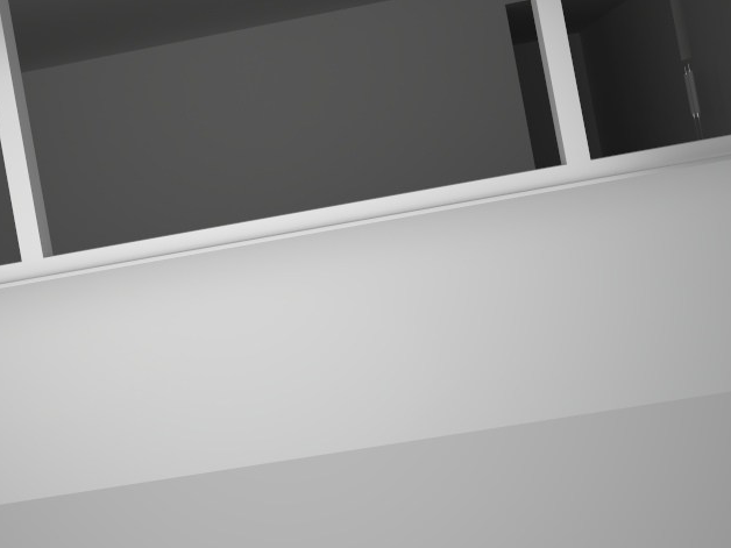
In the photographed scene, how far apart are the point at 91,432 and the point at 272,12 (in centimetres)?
533

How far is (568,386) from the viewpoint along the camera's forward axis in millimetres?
3939

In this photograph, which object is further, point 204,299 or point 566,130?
point 204,299

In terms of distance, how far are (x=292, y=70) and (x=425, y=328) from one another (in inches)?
223

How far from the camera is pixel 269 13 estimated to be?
853 centimetres

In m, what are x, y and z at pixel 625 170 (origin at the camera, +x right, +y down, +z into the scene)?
(0.88, -0.35, 3.54)

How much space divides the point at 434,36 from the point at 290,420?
5.83 m

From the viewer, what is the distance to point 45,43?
794 centimetres

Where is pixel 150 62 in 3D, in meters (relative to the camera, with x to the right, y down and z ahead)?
(-1.96, -1.93, 9.15)

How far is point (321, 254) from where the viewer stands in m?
3.91

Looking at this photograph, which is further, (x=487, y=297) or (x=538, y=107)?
(x=538, y=107)

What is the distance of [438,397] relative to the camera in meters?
3.95

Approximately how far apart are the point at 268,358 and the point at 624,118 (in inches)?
335

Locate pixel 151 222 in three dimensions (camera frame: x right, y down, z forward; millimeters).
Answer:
(-1958, -462, 9301)

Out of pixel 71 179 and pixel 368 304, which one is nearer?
pixel 368 304

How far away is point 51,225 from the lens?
932 cm

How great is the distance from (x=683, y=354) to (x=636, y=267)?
14.2 inches

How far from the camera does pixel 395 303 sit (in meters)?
3.92

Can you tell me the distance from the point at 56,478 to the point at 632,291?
2311 millimetres

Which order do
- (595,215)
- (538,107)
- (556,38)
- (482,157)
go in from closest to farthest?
1. (556,38)
2. (595,215)
3. (482,157)
4. (538,107)

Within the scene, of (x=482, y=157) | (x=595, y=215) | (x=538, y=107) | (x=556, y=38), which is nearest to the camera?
(x=556, y=38)

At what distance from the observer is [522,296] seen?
3.91 metres

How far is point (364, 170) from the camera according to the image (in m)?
9.21
